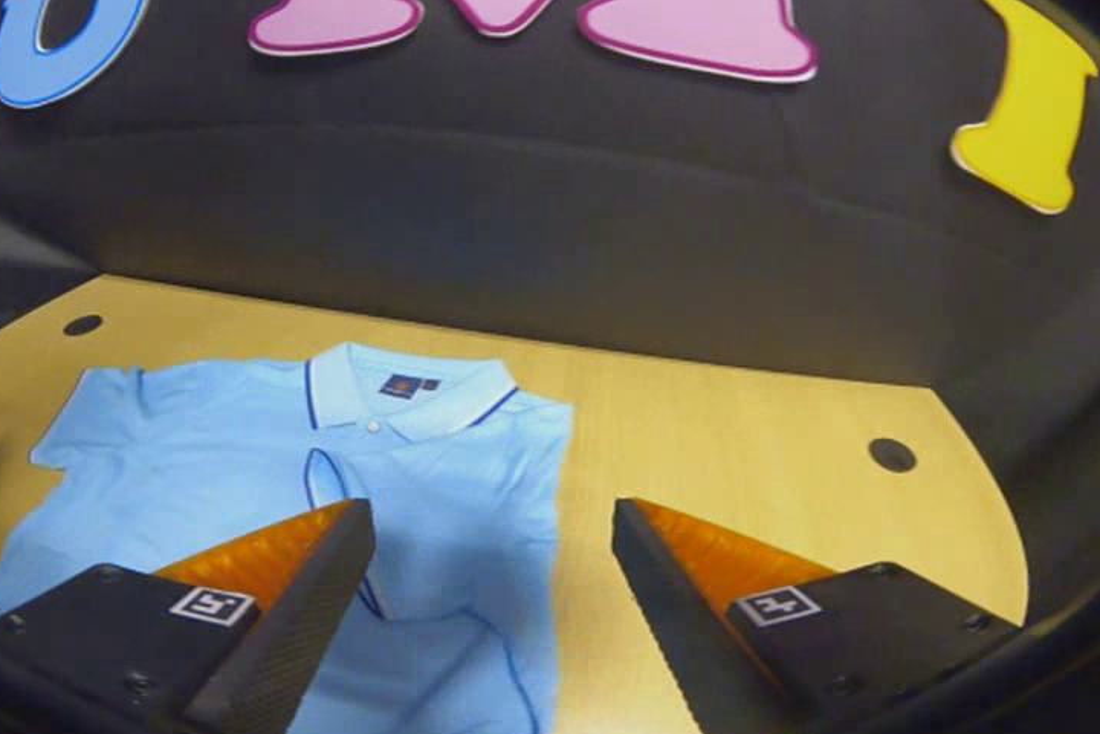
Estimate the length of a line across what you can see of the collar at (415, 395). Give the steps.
True span ≈ 16.0 cm
Edge pixels: (305, 383), (497, 405)
Apparent span = √((497 - 305)² + (405 - 383)²) = 193 px
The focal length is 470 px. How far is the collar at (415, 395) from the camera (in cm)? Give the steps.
Distance = focal length · true span / apparent span = 470 · 16.0 / 193 = 39.0 cm
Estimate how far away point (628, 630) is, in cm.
20.1
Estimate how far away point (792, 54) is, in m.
0.182
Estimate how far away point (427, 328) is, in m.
0.460
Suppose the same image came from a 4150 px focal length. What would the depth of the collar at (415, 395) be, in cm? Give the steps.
Distance = focal length · true span / apparent span = 4150 · 16.0 / 193 = 344.0 cm
